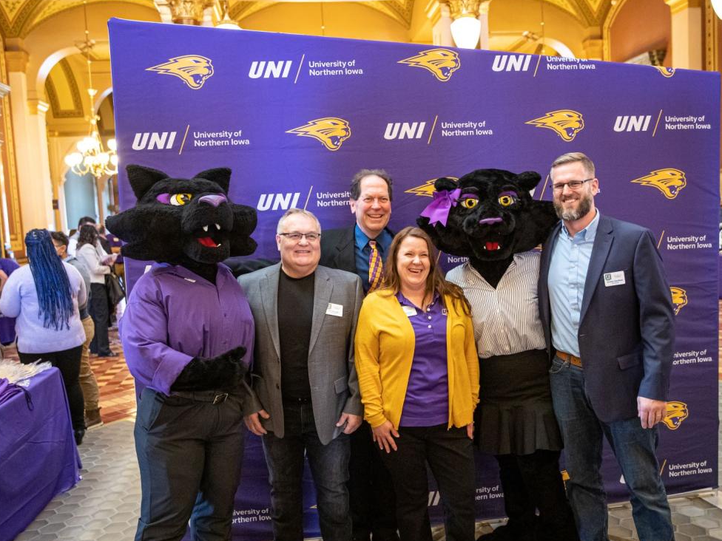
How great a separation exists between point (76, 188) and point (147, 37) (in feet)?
71.7

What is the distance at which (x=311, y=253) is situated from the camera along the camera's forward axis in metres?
2.54

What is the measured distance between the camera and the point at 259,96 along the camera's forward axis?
3.05m

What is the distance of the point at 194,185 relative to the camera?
7.94ft

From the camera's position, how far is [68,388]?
14.6ft

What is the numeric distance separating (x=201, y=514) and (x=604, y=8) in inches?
521

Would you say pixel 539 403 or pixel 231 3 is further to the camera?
pixel 231 3

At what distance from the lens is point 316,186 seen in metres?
3.14

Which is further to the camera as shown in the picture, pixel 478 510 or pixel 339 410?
pixel 478 510

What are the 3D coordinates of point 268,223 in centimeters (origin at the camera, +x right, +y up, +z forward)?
(-46, 24, 311)

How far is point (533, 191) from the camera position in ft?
10.8

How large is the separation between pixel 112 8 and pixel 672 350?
1333 centimetres

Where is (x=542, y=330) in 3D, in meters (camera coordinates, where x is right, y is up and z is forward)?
(0.77, -0.26, 2.58)

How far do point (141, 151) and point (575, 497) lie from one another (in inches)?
98.6

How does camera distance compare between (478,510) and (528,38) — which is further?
(528,38)

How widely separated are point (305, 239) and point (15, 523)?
2.25 m

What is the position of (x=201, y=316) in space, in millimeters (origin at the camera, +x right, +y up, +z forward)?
(-595, -173, 2326)

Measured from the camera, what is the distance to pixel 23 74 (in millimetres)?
12587

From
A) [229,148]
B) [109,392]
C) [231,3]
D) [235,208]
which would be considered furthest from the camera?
[231,3]

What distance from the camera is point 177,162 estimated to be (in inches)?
118

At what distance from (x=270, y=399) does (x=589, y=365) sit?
4.26 feet

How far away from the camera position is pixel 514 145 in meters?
3.23

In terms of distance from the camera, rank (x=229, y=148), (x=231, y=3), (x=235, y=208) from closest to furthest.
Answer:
(x=235, y=208)
(x=229, y=148)
(x=231, y=3)
